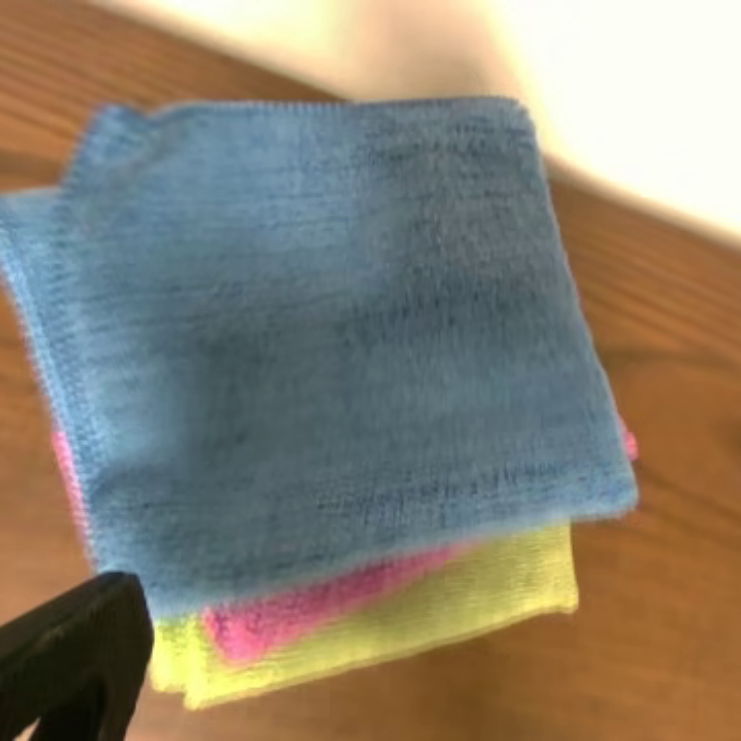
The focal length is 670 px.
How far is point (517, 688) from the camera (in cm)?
27.7
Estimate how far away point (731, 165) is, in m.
0.348
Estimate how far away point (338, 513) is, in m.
0.180
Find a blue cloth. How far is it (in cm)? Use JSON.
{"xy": [283, 268], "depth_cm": 19.1}
